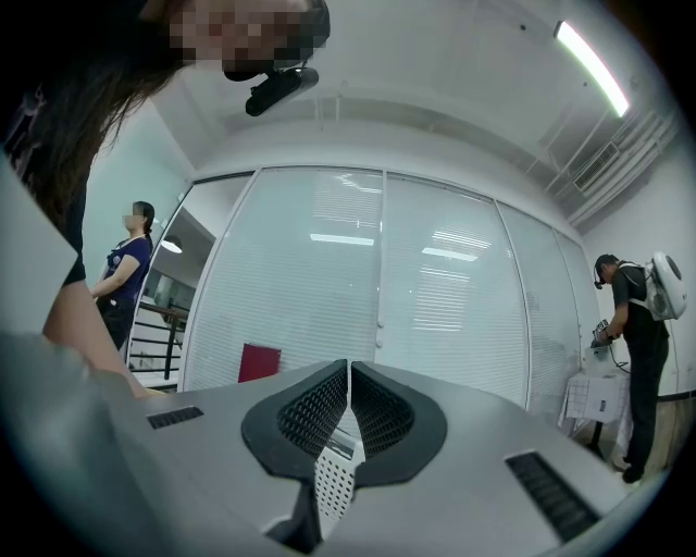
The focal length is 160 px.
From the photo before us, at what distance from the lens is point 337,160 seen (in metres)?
1.26

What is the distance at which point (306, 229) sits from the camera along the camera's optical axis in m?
0.98

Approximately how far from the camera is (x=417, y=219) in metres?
1.04

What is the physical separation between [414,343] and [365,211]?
2.756ft

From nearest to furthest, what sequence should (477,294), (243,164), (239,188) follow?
(477,294)
(243,164)
(239,188)

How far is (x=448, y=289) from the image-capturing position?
33.72 inches

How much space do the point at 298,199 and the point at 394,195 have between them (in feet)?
2.29

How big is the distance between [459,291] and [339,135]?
187.1cm

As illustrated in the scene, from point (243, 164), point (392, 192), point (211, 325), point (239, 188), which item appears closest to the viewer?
point (211, 325)

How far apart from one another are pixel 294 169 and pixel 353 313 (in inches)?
50.54

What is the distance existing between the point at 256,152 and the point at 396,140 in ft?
4.93

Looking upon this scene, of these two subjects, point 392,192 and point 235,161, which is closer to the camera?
point 392,192

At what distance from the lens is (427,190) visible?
116.9 cm

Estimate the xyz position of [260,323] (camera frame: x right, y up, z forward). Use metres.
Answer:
(-0.451, -0.231, 0.766)

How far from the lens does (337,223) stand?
997 millimetres

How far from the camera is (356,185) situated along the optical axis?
1.14 metres

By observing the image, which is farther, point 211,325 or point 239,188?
point 239,188

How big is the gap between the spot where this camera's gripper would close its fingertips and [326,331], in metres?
0.69

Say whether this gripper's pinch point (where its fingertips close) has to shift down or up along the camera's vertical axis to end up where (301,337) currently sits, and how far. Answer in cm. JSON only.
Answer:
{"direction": "down", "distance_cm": 23.2}

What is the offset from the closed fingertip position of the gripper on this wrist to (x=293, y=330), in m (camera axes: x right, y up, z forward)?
(-0.265, -0.200, 0.652)

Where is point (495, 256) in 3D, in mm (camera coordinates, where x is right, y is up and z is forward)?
(1067, 162, 964)

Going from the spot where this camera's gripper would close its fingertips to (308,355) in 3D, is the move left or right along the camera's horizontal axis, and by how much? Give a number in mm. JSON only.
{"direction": "left", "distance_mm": 183}

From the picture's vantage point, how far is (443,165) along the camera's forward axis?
1.33 metres

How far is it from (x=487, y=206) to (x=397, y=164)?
91.1 centimetres

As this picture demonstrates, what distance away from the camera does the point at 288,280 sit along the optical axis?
2.811ft

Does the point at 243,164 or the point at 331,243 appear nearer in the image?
the point at 331,243

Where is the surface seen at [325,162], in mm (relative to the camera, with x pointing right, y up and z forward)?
(-196, 973, 1211)
